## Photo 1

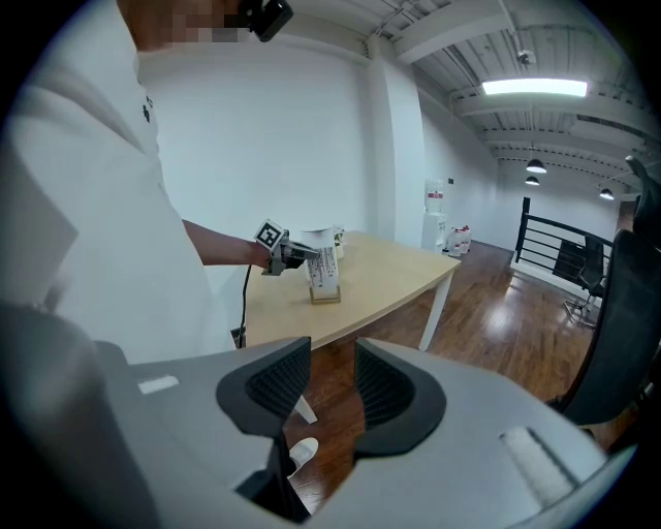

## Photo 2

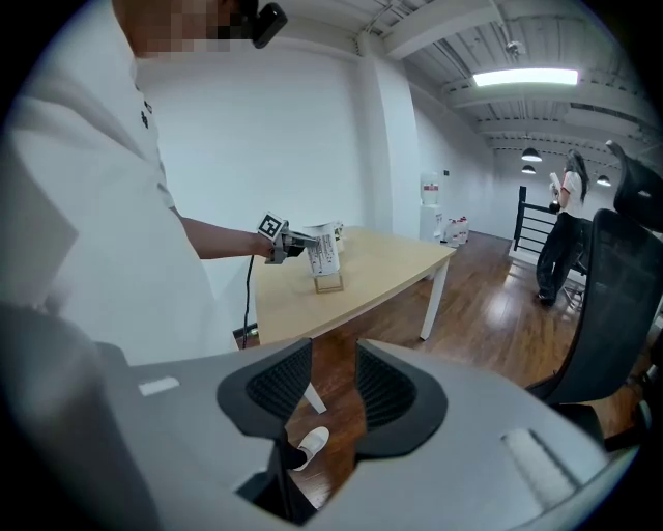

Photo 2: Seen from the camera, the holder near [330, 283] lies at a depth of 55.4cm.
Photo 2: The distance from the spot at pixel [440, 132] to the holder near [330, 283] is 307.6cm.
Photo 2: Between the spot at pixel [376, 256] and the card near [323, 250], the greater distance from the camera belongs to the spot at pixel [376, 256].
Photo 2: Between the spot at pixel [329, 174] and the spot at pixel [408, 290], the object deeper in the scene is the spot at pixel [408, 290].
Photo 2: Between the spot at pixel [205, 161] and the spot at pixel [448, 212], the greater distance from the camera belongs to the spot at pixel [448, 212].
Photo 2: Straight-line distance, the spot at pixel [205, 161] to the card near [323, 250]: 109.1cm.
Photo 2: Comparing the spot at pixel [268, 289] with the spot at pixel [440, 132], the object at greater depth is the spot at pixel [440, 132].
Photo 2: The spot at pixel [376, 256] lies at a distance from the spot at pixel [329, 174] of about 90.0cm.
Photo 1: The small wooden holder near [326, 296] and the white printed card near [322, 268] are 9.8cm apart.
